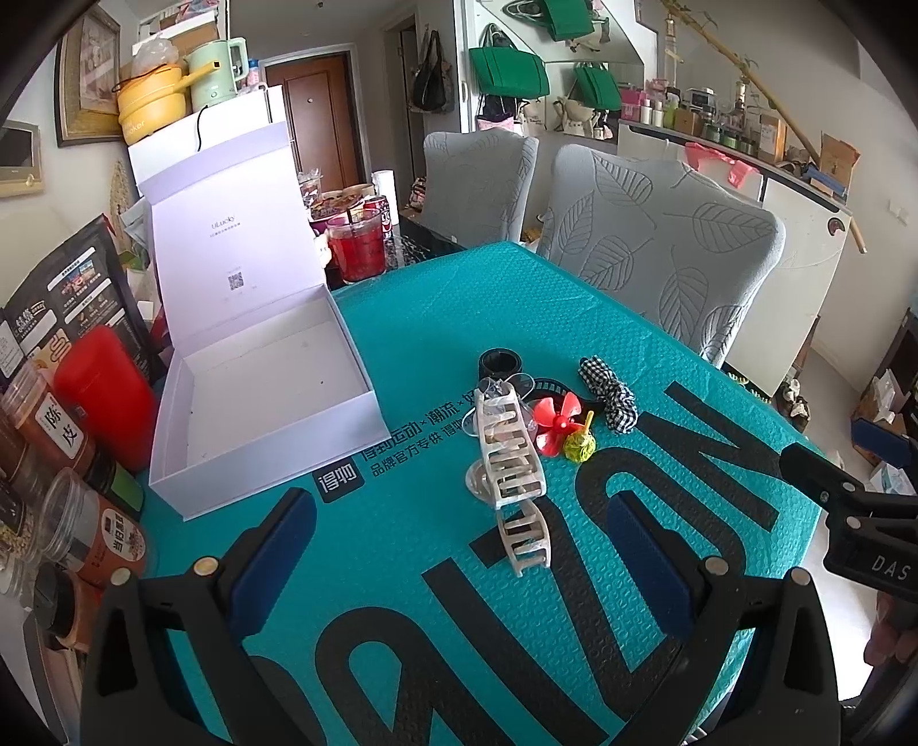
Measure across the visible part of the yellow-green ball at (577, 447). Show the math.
Physical size ≈ 2.8 cm
Opposite edges: (564, 457), (594, 436)
Size in pixels = √((594 − 564)² + (457 − 436)²) = 37 px
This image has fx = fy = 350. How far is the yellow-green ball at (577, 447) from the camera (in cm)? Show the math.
Distance = focal length × physical size / size in pixels = 350 × 2.8 / 37 = 26.5 cm
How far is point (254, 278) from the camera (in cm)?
36.7
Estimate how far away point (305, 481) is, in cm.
27.1
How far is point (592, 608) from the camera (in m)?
0.19
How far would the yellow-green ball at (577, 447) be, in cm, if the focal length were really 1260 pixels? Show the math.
Distance = focal length × physical size / size in pixels = 1260 × 2.8 / 37 = 95.4 cm
